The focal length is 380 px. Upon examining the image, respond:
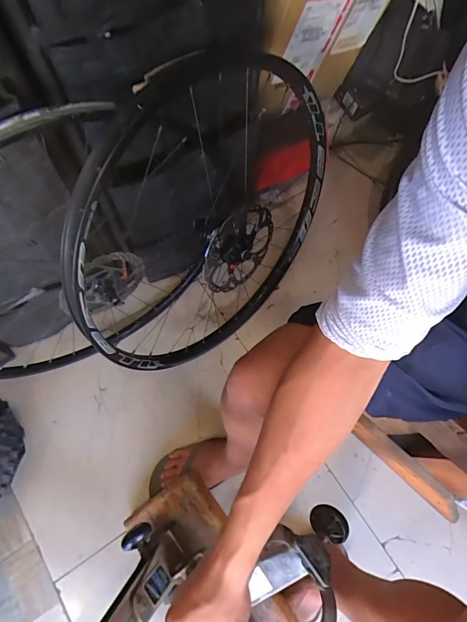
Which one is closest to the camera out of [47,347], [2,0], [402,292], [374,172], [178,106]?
[402,292]

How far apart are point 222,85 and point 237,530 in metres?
0.566

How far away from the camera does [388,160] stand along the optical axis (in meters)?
1.114

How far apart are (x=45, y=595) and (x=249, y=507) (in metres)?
0.682

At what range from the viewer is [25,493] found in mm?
808

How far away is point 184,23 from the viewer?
0.482m

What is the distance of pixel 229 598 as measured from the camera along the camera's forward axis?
0.348 meters

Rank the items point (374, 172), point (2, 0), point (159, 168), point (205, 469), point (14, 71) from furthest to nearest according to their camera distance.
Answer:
point (374, 172) → point (205, 469) → point (159, 168) → point (14, 71) → point (2, 0)

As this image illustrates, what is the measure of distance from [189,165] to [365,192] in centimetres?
62.4

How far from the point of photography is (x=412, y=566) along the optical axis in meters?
0.788

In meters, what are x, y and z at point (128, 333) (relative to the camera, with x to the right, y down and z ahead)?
(-0.256, 0.054, 0.924)

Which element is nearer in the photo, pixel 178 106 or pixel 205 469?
pixel 178 106

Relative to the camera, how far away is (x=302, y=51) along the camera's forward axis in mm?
701

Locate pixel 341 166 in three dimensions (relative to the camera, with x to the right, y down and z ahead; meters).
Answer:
(0.313, -0.422, 1.094)

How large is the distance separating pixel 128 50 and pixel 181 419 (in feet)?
2.320

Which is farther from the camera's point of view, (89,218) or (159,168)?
(159,168)

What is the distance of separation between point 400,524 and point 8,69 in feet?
3.404

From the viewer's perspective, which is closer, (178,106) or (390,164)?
(178,106)

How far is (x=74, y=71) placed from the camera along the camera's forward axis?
46.2cm

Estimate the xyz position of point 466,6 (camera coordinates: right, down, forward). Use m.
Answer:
(0.496, -0.651, 0.803)

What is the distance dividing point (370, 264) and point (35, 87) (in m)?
0.478

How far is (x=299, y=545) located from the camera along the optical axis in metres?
0.491

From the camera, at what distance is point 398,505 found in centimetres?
82.8
